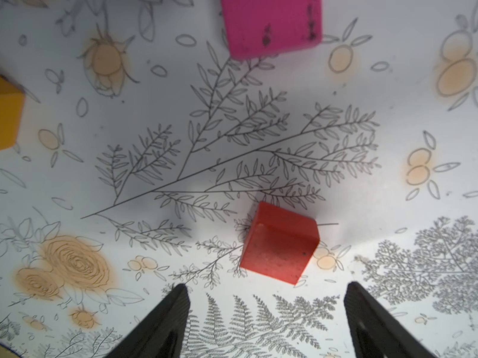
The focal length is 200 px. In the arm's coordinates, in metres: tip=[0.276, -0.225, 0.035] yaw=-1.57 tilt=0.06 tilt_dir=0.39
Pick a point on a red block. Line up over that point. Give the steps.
Red block: at (282, 239)
Going straight down, the gripper lands at: (265, 281)
Gap right in the picture ~ 0.008 m
Gap up in the picture ~ 0.025 m
Picture right, in the arm's axes = (cos(yaw), sin(yaw)) = (cos(-1.57), sin(-1.57)) = (0.001, -1.000)
Picture up, in the arm's axes = (-sin(yaw), cos(yaw)) = (1.000, 0.001)
Move = gap right * picture right + gap up * picture up = 0.008 * (0.001, -1.000) + 0.025 * (1.000, 0.001) = (0.025, -0.008) m
Target = tip + move = (0.276, -0.225) + (0.025, -0.008) = (0.301, -0.233) m
Distance to move = sqrt(0.025**2 + (-0.008)**2) = 0.026 m
Already lined up (within 0.02 m)? 0.026 >= 0.02, so no
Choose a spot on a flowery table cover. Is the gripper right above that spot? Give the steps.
Flowery table cover: at (386, 131)
Going straight down, the gripper lands at: (265, 281)
Gap right in the picture ~ 0.049 m
Gap up in the picture ~ 0.068 m
Picture right, in the arm's axes = (cos(yaw), sin(yaw)) = (cos(-1.57), sin(-1.57)) = (0.001, -1.000)
Picture up, in the arm's axes = (-sin(yaw), cos(yaw)) = (1.000, 0.001)
Move = gap right * picture right + gap up * picture up = 0.049 * (0.001, -1.000) + 0.068 * (1.000, 0.001) = (0.068, -0.049) m
Target = tip + move = (0.276, -0.225) + (0.068, -0.049) = (0.344, -0.274) m
Distance to move = sqrt(0.068**2 + (-0.049)**2) = 0.084 m
Lined up (within 0.02 m)? 0.084 >= 0.02, so no
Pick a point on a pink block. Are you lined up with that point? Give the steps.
Pink block: at (268, 26)
Going straight down, the gripper lands at: (265, 281)
Gap right in the picture ~ 0.001 m
Gap up in the picture ~ 0.099 m
Picture right, in the arm's axes = (cos(yaw), sin(yaw)) = (cos(-1.57), sin(-1.57)) = (0.001, -1.000)
Picture up, in the arm's axes = (-sin(yaw), cos(yaw)) = (1.000, 0.001)
Move = gap right * picture right + gap up * picture up = 0.001 * (0.001, -1.000) + 0.099 * (1.000, 0.001) = (0.099, -0.001) m
Target = tip + move = (0.276, -0.225) + (0.099, -0.001) = (0.375, -0.226) m
Distance to move = sqrt(0.099**2 + (-0.001)**2) = 0.099 m
Lined up (within 0.02 m)? 0.099 >= 0.02, so no
